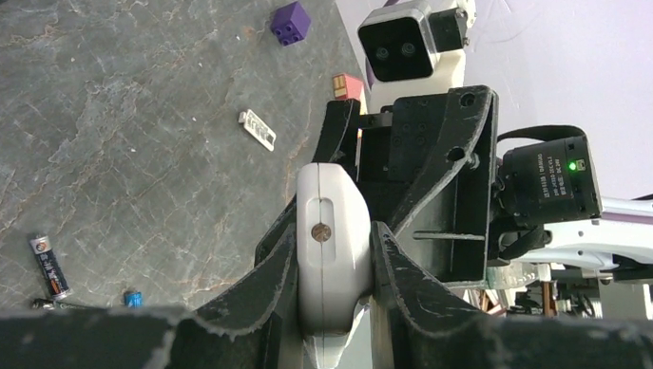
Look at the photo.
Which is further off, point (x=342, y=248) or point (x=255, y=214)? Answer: Point (x=255, y=214).
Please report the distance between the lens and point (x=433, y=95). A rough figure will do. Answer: Approx. 23 cm.
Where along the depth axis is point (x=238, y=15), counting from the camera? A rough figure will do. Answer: Approx. 46 cm.
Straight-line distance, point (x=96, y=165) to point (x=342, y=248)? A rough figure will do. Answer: Approx. 26 cm.
